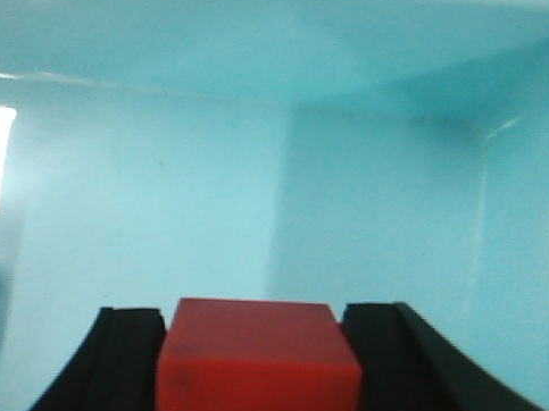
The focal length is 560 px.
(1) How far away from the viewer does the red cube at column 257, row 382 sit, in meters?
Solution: 0.088
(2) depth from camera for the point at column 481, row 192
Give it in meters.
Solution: 0.267
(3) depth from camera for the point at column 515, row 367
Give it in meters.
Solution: 0.222
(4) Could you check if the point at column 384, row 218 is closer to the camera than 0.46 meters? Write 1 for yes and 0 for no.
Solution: 1
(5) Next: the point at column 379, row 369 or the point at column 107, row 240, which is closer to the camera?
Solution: point at column 379, row 369
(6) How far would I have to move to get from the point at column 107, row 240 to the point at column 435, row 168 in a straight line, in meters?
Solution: 0.160
